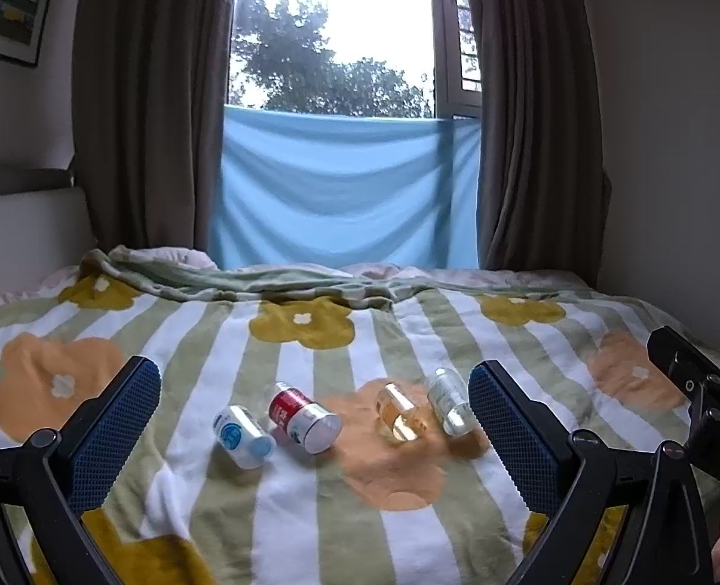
Operator: From the camera, how far is the blanket near (303, 535)? (Unit: inches) Round it. Don't use digits.
Robot: Twelve inches.
Operator: Can you see whether pixel (100, 471) or pixel (591, 138) is farther from the camera?
Robot: Pixel (591, 138).
Operator: Taking 7 inches as the threshold, is the red-and-white cup near (302, 417) beyond it from the camera?
Robot: Yes.
